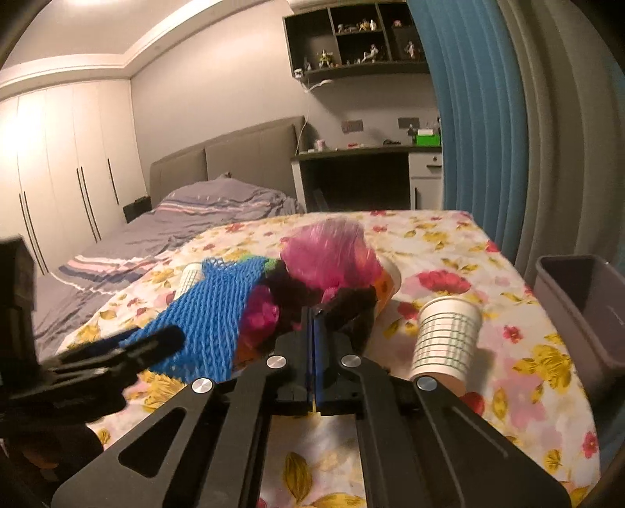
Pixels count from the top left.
Is the spot at pixel (318, 263) less than 8.7 centimetres from the camera? (yes/no)
No.
Of the spot at pixel (236, 226) and the spot at pixel (110, 214), which sits deeper in the scene?
The spot at pixel (110, 214).
Find the distance between the spot at pixel (284, 342) and the spot at pixel (194, 97). Answer in centimeters. A rough figure will do. Write numbers in words.
Two hundred seventy-one centimetres.
Distance, the spot at pixel (318, 263) to the spot at pixel (202, 237) (centimeters)? A rough figure will do. Write numbers in words.
Sixty centimetres.
Along the viewing direction, how far away is the spot at pixel (202, 237) (centimeters)? A rough figure will do. Write numbers in words.
Sixty-nine centimetres.
